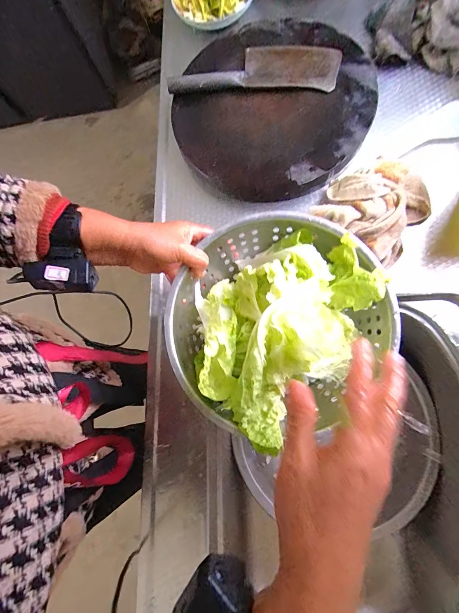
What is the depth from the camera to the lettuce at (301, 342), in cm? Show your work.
Edges: (354, 241), (201, 394)
Real size across the line of sight ≈ 25.9 cm
Size in the image = sqrt((354 - 201)^2 + (394 - 241)^2) = 216 px
Focal length ≈ 300 px
Depth = focal length * real size / size in the image = 300 * 25.9 / 216 = 36.0 cm
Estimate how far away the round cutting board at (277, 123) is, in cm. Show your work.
Edges: (171, 109), (377, 109)
Real size across the line of sight ≈ 35.6 cm
Size in the image = 377 - 171 = 206 px
Depth = focal length * real size / size in the image = 300 * 35.6 / 206 = 51.8 cm
